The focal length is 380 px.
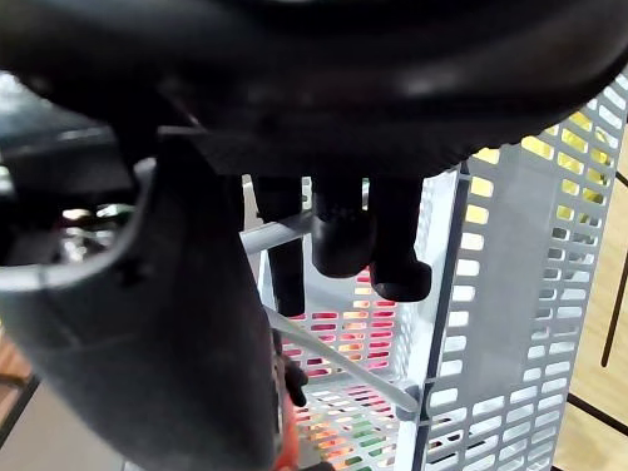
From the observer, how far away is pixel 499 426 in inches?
8.68

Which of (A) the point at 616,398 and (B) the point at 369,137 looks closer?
(B) the point at 369,137

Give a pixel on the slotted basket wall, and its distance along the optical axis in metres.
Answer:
[491,310], 0.201 metres

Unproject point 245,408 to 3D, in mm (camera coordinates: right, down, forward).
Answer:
(-14, 35, 76)

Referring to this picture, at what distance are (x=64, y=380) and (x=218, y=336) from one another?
2.5cm

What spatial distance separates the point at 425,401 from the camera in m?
0.180

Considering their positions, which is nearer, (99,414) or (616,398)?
(99,414)

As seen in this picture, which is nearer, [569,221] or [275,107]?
[275,107]

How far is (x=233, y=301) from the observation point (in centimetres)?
7.3

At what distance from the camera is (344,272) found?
122 mm

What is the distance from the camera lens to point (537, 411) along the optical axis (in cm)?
24.3

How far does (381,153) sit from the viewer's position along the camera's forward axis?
6.8cm

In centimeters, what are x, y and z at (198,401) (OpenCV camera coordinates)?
(-2.1, 3.0, 6.9)

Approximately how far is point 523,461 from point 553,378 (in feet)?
0.189

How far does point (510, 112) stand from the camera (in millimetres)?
59

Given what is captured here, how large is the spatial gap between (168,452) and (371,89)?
2.95 inches

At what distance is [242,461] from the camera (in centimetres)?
8.0

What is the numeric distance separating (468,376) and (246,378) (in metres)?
0.160
